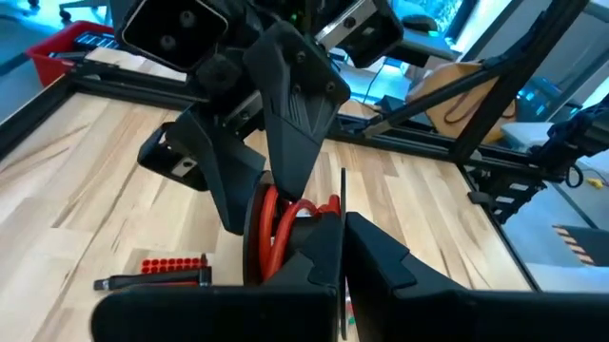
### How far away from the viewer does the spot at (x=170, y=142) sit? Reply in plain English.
The depth of the spot at (x=170, y=142) is 18.1 cm.

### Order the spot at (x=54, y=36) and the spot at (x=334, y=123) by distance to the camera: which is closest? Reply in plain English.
Between the spot at (x=54, y=36) and the spot at (x=334, y=123), the one that comes first in depth is the spot at (x=334, y=123).

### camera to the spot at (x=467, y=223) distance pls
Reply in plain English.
Along the camera's viewing axis, the spot at (x=467, y=223) is 51.2 cm out.

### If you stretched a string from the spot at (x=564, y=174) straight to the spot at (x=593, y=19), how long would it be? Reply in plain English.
The spot at (x=564, y=174) and the spot at (x=593, y=19) sit about 74.4 cm from each other.

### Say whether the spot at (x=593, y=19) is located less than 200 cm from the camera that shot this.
yes

